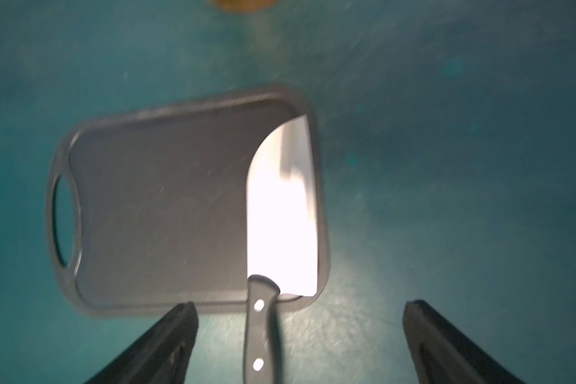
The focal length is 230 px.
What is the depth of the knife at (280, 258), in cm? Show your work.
Actual size: about 7.0 cm
Opposite edges: (247, 258), (317, 259)
Size in the image = sqrt((317 - 247)^2 + (259 - 258)^2) = 70 px
Distance = focal length * actual size / size in the image = 230 * 7.0 / 70 = 23.0 cm
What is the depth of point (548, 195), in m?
0.192
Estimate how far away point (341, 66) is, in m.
0.222
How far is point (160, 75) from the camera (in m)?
0.250
